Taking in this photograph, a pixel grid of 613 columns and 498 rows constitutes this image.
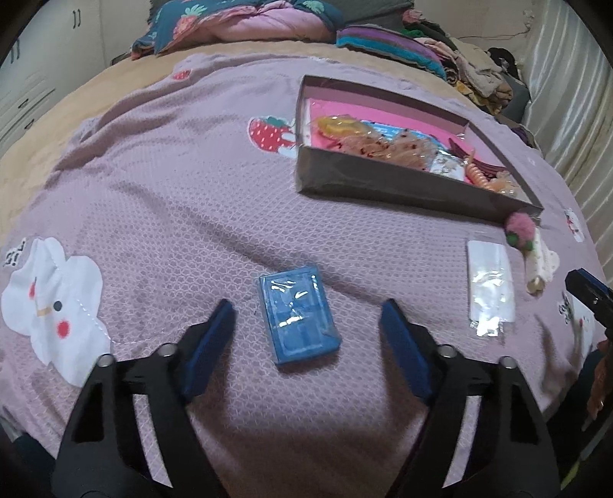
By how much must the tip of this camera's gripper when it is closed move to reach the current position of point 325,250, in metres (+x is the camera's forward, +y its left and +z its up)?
(0.015, -0.013, 0.031)

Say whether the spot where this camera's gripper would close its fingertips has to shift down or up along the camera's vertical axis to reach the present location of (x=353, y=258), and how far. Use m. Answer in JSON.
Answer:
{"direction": "up", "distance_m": 0.026}

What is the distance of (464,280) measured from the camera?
146 millimetres

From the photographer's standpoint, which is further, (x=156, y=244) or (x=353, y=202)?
(x=353, y=202)

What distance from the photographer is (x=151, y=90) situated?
23.8 cm

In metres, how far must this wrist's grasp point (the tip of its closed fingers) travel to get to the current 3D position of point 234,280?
0.04

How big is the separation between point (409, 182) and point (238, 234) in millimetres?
128

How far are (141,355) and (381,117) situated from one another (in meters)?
0.38

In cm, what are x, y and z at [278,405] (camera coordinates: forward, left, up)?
(9.4, 1.3, -7.8)

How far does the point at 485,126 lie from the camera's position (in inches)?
16.79

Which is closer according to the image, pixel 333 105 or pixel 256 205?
pixel 256 205

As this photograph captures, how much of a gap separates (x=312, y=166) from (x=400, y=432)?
174 millimetres

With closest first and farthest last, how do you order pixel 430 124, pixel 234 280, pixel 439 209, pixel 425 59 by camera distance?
pixel 234 280 < pixel 439 209 < pixel 430 124 < pixel 425 59

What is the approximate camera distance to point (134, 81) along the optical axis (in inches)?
15.98

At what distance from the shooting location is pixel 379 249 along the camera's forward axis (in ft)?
0.50

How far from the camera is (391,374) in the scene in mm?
107

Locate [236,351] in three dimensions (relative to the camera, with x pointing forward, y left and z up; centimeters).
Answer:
(10.7, 3.5, -5.4)

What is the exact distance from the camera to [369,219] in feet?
0.55

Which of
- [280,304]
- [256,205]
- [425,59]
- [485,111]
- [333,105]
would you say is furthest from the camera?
[485,111]

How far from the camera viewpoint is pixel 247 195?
16.5 cm

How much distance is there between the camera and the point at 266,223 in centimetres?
15.2

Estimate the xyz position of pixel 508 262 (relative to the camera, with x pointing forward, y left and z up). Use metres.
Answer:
(0.137, -0.163, -0.015)

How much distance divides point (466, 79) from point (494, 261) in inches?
71.50

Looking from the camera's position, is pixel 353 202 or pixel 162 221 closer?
pixel 162 221

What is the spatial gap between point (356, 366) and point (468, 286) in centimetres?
10.5

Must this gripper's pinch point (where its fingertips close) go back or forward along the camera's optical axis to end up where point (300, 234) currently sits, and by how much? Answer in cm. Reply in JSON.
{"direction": "forward", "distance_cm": 2.0}

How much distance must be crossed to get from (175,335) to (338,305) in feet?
0.30
